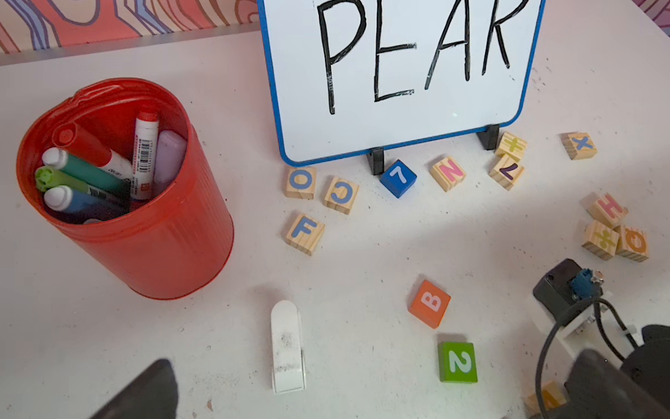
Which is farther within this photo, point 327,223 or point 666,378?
point 327,223

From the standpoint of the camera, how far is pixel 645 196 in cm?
44.3

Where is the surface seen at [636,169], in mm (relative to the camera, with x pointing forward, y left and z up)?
(460, -391, 49)

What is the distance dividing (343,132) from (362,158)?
0.048 m

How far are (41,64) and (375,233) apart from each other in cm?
44.4

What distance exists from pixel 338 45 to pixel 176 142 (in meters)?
0.167

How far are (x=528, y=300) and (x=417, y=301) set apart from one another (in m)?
0.118

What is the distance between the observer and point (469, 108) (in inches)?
16.70

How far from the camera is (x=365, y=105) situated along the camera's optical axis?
390 millimetres

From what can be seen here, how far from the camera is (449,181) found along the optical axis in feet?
1.387

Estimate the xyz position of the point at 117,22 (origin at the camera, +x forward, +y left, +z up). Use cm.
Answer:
(49.0, 28.2, 23.1)

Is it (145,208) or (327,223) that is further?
(327,223)

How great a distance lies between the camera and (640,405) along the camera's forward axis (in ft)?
0.248

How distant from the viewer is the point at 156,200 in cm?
23.1

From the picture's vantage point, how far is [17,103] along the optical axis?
0.438 m

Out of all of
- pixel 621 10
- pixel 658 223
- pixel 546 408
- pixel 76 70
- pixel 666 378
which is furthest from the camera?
pixel 621 10

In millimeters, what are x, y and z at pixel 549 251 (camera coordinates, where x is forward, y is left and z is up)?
(404, -236, -42)

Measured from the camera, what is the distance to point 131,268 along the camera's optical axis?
0.285 meters

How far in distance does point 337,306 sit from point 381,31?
0.251 meters

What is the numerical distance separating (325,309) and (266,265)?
6.9cm

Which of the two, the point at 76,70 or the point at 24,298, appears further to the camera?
the point at 76,70

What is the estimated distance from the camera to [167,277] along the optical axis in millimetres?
313

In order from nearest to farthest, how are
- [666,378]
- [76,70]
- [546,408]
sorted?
[666,378], [546,408], [76,70]
